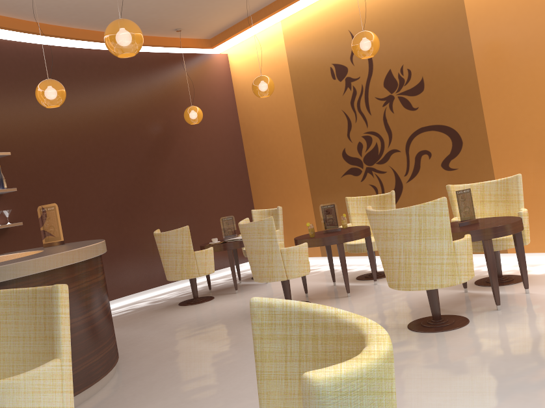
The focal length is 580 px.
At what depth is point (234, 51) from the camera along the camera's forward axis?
10.0 meters

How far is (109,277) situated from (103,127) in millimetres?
2218

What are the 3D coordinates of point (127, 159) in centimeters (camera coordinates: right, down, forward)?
(-221, -68, 870)

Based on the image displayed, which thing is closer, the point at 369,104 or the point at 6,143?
the point at 6,143

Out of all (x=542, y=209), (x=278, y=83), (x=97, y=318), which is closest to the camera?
(x=97, y=318)

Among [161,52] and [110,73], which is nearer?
[110,73]

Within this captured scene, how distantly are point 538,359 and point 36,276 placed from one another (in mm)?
3257

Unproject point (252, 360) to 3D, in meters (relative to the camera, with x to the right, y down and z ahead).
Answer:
(-0.16, 1.22, 4.52)

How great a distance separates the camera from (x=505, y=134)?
6.49 metres

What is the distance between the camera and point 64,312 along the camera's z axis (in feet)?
9.02

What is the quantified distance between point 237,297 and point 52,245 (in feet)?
8.48

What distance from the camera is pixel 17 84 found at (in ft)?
24.3

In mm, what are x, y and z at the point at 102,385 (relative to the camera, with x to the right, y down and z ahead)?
(-1308, 1396, 4428)

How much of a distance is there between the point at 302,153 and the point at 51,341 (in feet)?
21.3

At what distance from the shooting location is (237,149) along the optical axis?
1015 cm

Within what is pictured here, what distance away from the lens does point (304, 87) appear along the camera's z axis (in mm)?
8838

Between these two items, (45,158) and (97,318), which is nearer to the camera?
(97,318)

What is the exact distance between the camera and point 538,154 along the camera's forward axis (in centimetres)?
625

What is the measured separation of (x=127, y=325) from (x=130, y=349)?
4.21 ft

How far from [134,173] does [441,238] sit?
564 cm

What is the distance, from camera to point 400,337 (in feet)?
14.7

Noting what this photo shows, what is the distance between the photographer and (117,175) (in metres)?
8.54

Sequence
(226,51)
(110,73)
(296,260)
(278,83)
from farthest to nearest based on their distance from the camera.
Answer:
(226,51) → (278,83) → (110,73) → (296,260)
